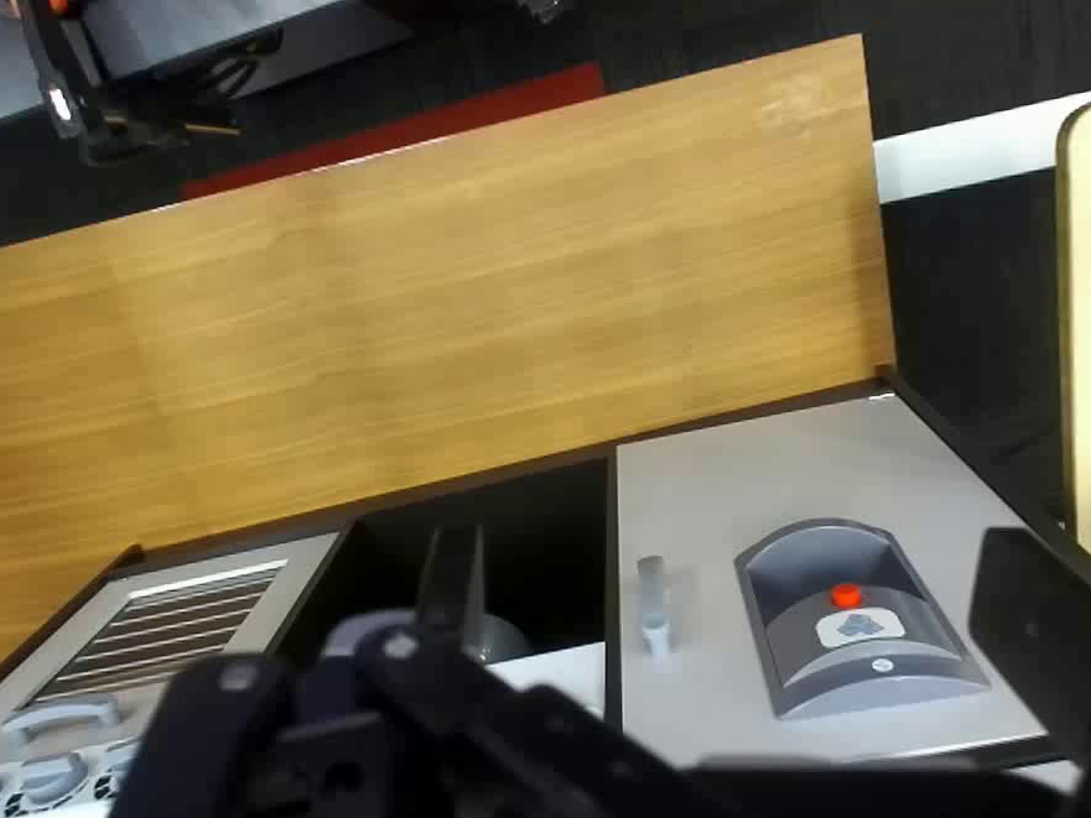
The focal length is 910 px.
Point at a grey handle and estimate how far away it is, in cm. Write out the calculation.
Pixel: (76, 709)
Edges: (3, 730), (117, 706)
Apparent span = √((117 - 3)² + (730 - 706)²) = 116 px
Actual span ≈ 9.4 cm
Distance = focal length × actual span / apparent span = 910 × 9.4 / 116 = 73.7 cm
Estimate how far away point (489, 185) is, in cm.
92.4
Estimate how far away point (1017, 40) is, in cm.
113.3
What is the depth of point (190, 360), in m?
0.998
